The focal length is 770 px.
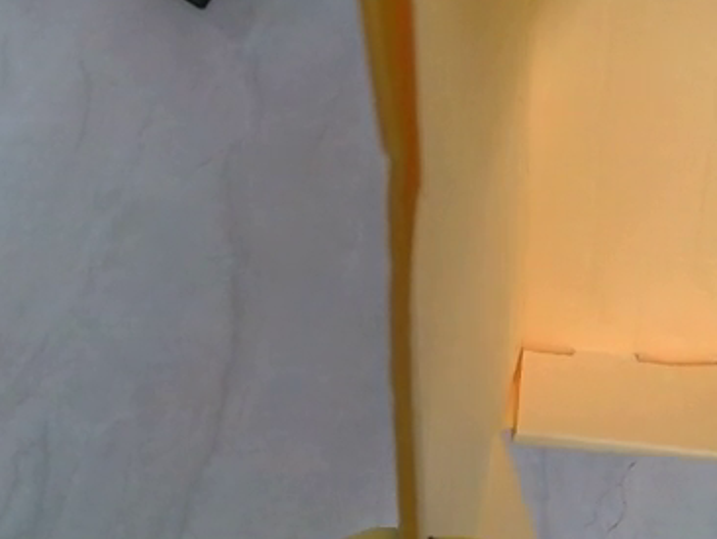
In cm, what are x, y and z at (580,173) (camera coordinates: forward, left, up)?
(20.5, -6.0, 2.6)

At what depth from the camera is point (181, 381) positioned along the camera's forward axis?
0.445m

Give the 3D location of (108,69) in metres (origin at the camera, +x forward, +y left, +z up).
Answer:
(0.523, 0.164, 0.132)

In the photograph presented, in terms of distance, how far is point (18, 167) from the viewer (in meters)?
0.539

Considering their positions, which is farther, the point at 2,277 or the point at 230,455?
the point at 2,277

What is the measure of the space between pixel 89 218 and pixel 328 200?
0.170m

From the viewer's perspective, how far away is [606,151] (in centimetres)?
20.2

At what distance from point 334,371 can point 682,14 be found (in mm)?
268

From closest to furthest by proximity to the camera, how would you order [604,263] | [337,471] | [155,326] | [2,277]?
[604,263]
[337,471]
[155,326]
[2,277]

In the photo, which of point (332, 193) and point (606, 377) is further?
point (332, 193)

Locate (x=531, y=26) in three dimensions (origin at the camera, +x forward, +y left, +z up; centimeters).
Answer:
(18.9, -4.3, 6.0)

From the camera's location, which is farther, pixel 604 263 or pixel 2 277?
pixel 2 277

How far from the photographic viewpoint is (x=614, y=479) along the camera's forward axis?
1.097 ft

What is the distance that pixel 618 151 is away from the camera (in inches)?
7.91

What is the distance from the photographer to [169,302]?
0.461m

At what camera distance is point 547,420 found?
0.694 ft

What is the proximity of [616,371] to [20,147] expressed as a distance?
45.6 cm

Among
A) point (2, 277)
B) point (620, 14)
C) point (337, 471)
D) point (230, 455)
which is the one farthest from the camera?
point (2, 277)

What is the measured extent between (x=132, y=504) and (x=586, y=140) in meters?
0.348

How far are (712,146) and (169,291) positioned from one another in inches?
13.36

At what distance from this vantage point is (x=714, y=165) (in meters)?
0.197

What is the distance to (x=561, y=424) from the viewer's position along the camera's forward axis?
8.25 inches

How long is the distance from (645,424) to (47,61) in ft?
1.603
